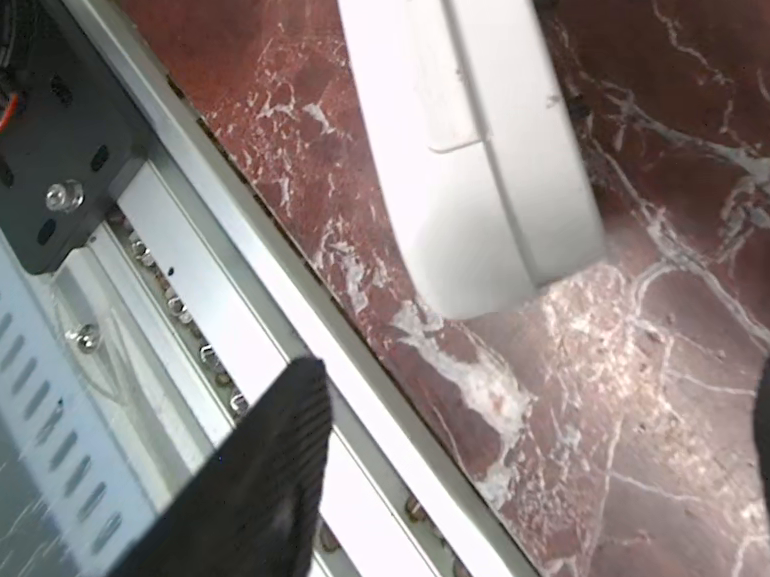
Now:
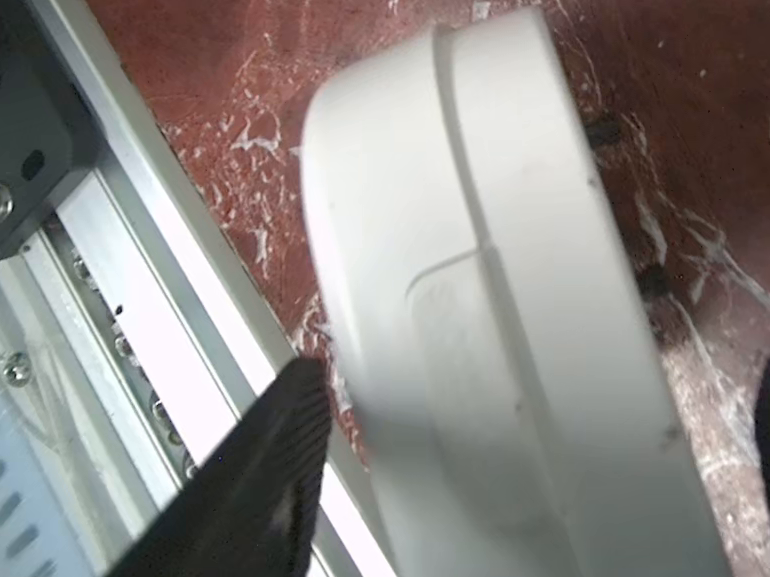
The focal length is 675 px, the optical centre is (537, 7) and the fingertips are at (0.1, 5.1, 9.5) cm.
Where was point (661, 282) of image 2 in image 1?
[593, 138]
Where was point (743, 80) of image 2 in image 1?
out of view
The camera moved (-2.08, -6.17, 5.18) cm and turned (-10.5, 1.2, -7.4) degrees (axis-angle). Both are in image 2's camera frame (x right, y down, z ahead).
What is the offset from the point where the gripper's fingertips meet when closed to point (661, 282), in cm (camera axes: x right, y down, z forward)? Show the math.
Match in image 1: (593, 138)
Lens distortion: small
Without the rotation = (593, 138) rotated by (10.5, -1.2, 7.4) degrees = (569, 18)
Disparity in y = 18 − 282 = -264 px
Pixels from centre = 18 − 7 = 11 px
Depth = (focal length × move down − pixels from centre × move ahead) / disparity = (675 × (-6.17) − 11 × 5.18) / (-264) = (-4164.75 − 56.98) / (-264) = -4221.73 / (-264) = 16.0 cm
Right of the camera ≈ 2.9 cm
Down from the camera ≈ 6.1 cm
From the fingertips = (right, down, depth) − fingertips = (2.9, 6.1, 16.0) − (0.1, 5.1, 9.5) = (2.8, 1.0, 6.5) cm
Between the fingers? no
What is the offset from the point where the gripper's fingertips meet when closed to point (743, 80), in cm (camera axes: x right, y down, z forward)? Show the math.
Match in image 1: out of view, so can't triangulate
Estimated depth ≈ 16.3 cm
Right of the camera ≈ 5.0 cm
Down from the camera ≈ 1.6 cm
From the fingertips = (right, down, depth) − fingertips = (5.0, 1.6, 16.3) − (0.1, 5.1, 9.5) = (4.9, -3.5, 6.8) cm
Between the fingers? no
